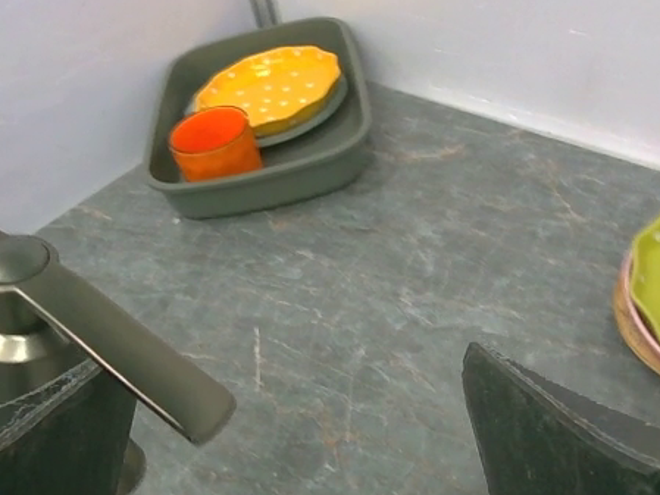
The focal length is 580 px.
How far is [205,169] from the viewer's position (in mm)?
587

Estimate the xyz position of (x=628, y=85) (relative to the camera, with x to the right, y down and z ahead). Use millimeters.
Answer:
(284, -154, 563)

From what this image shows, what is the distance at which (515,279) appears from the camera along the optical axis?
1.620 ft

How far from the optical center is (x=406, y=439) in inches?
15.98

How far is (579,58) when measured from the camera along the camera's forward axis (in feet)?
1.913

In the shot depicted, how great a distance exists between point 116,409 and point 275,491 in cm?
29.9

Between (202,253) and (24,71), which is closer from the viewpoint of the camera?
(202,253)

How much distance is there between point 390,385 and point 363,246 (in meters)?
0.160

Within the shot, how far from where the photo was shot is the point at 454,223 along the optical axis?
0.558 metres

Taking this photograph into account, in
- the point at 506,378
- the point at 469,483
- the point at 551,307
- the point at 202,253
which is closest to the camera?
the point at 506,378

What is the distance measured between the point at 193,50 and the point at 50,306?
0.767m

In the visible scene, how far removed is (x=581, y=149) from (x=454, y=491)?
38.8 centimetres

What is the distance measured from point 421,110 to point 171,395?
2.106 feet

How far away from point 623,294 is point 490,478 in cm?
33.7

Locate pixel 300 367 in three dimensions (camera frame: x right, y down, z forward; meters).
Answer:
(-0.024, 0.099, 0.469)

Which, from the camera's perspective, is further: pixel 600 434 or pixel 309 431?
pixel 309 431

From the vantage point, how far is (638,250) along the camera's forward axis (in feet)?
1.411

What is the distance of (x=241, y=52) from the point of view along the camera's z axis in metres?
0.832

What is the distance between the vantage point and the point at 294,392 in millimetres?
452

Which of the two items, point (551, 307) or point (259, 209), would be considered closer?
point (551, 307)

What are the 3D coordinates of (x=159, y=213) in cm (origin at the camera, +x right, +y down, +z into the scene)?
(-19.8, -3.9, 66.3)

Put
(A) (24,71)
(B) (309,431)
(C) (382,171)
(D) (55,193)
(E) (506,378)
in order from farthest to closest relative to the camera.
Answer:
(D) (55,193) > (A) (24,71) > (C) (382,171) > (B) (309,431) > (E) (506,378)

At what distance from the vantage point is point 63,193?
0.773m
